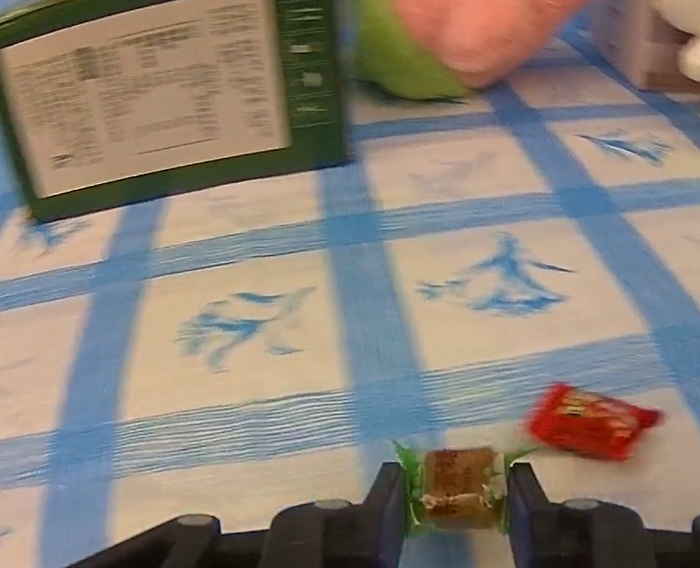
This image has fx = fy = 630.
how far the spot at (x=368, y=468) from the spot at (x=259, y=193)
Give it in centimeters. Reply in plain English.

A straight line from the spot at (x=368, y=468) to the spot at (x=259, y=193) would be 19 cm long.

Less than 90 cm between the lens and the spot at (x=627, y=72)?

Yes

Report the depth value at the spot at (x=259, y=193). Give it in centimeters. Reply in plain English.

The distance between the lens and the spot at (x=259, y=193) is 34 cm.

